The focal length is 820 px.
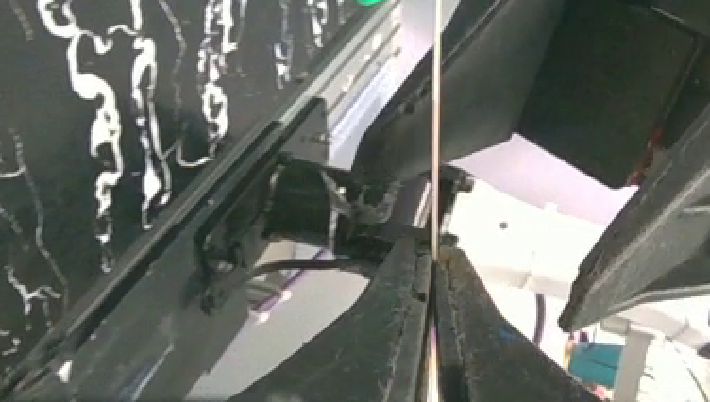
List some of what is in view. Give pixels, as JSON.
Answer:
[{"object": "card", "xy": [435, 70]}]

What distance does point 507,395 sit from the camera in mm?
77

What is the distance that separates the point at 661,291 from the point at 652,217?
3.1cm

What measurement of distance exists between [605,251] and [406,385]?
0.291 ft

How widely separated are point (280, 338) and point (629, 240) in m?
0.60

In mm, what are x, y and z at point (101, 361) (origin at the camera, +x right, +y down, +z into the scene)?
(-139, 88, 476)

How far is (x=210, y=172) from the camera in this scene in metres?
0.55

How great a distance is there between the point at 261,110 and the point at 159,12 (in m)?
0.15

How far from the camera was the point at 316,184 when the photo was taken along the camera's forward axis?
60.7cm

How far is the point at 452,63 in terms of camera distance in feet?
0.64

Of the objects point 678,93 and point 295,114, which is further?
point 295,114

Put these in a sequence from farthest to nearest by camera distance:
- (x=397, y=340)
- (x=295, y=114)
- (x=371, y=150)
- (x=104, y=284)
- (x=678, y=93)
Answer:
(x=295, y=114), (x=104, y=284), (x=678, y=93), (x=371, y=150), (x=397, y=340)

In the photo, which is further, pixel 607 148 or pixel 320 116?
pixel 320 116

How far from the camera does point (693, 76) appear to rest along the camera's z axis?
8.51 inches

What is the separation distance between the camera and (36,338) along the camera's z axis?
1.375 ft

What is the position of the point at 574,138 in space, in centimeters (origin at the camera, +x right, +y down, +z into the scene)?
(6.6, -1.9, 23.9)

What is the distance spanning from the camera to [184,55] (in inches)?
19.09

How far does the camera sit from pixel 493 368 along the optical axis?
0.08 meters
